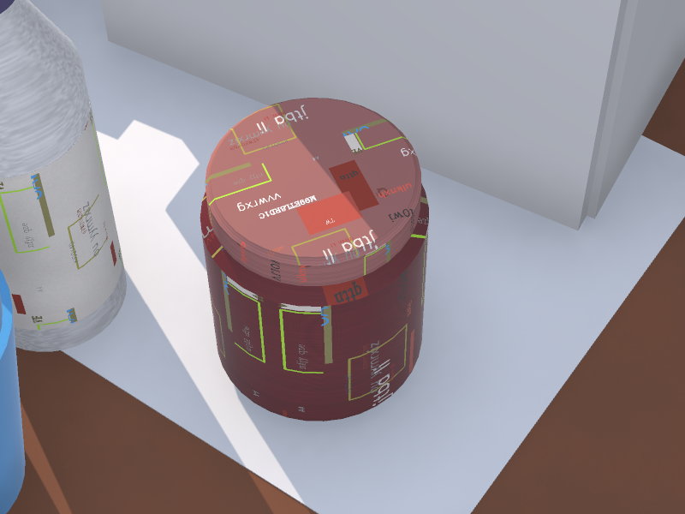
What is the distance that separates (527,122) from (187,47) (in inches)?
6.16

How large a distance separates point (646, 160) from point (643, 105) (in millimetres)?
27

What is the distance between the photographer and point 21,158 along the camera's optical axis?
1.632ft

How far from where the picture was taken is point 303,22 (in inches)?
23.82

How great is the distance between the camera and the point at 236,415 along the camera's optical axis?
568 mm

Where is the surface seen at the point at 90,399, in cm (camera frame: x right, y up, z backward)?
(-9.2, -5.2, -57.3)

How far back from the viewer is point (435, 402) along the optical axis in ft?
1.872

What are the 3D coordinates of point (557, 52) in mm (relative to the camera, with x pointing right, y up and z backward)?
(75, 72, -548)

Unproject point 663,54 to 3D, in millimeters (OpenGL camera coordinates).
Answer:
(126, 80, -615)

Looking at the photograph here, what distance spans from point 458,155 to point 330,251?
0.144 m

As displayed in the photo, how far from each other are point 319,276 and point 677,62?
238mm

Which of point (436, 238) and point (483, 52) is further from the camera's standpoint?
point (436, 238)

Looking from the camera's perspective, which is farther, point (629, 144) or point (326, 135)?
point (629, 144)

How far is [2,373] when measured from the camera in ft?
1.575

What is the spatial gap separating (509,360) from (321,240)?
12.1cm

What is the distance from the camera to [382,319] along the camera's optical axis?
52.0 centimetres

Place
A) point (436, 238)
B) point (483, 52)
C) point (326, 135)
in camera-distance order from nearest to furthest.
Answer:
point (326, 135) → point (483, 52) → point (436, 238)

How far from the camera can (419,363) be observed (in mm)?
580

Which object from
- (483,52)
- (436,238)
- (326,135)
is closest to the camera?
(326,135)

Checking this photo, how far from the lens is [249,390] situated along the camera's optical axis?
0.559 meters

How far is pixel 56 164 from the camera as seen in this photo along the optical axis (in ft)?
1.668

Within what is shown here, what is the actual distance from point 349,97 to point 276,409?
13.8cm

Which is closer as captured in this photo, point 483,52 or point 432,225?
point 483,52
